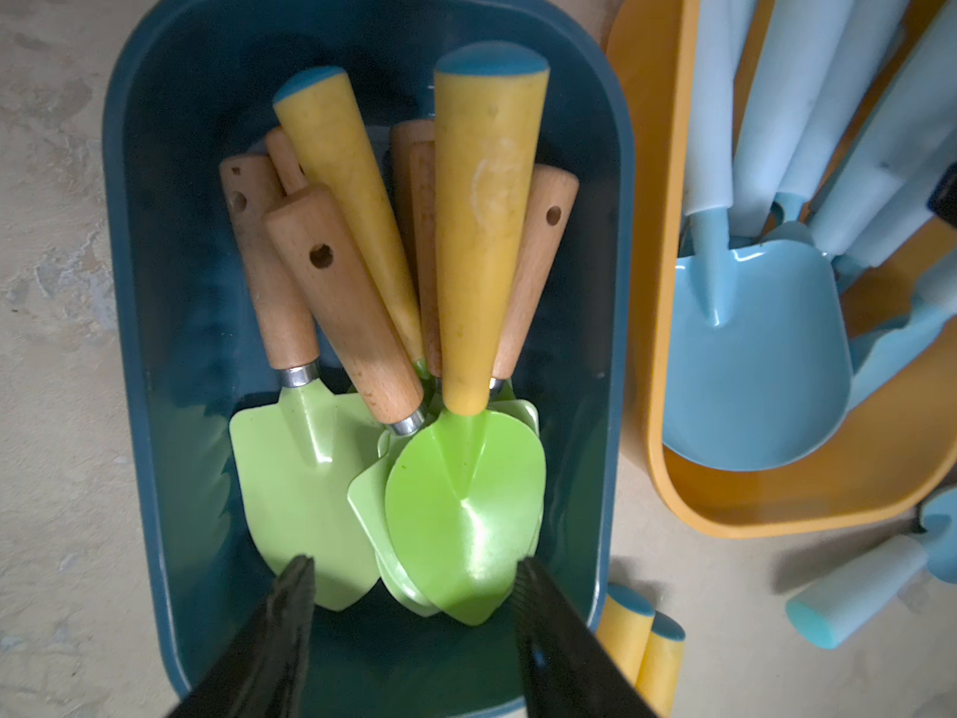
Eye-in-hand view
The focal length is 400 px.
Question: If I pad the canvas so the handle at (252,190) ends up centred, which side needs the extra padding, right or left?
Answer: Left.

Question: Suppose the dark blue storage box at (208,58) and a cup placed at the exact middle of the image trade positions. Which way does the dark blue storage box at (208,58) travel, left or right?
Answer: Right.

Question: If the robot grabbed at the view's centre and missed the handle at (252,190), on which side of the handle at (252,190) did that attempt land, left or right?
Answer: Right.

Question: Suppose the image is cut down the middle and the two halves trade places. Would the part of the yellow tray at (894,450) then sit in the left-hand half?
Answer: Yes.

